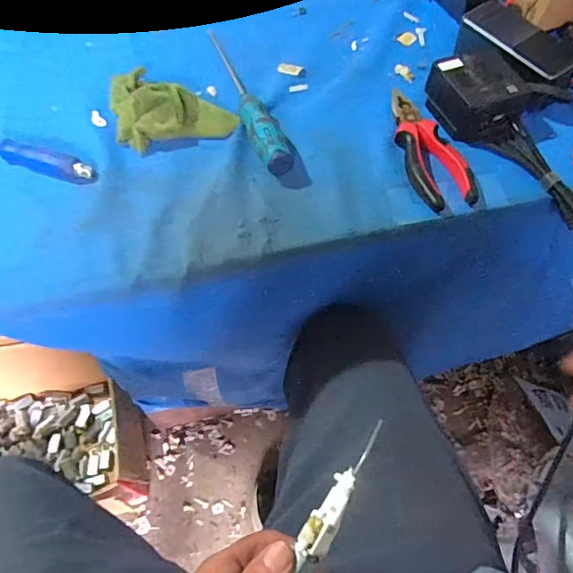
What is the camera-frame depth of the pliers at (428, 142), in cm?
49.6
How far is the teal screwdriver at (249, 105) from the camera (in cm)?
51.7
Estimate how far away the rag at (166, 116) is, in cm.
49.8
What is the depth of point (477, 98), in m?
0.492
